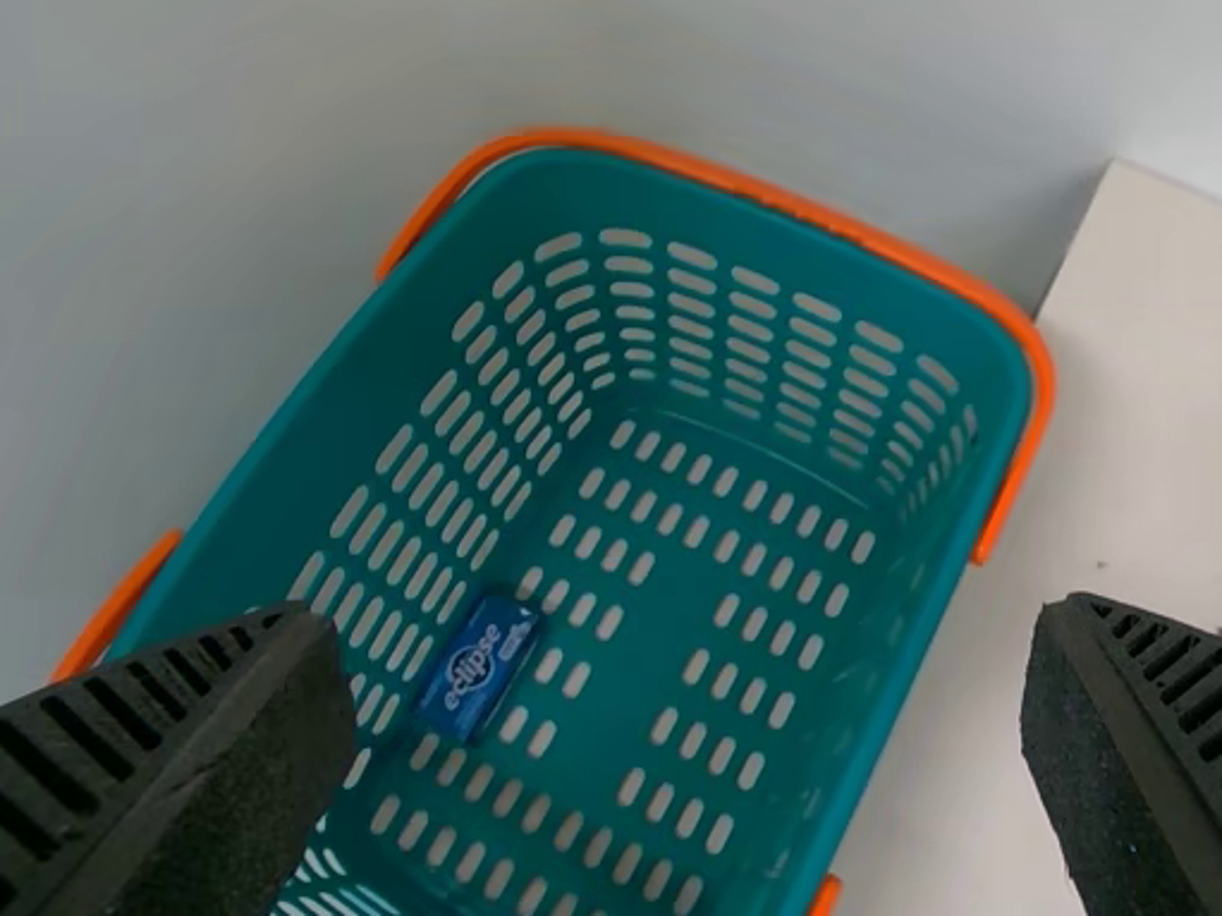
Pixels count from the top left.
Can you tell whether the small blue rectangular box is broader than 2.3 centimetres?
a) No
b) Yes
b
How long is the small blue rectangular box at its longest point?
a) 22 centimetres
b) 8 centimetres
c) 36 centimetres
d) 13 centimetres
b
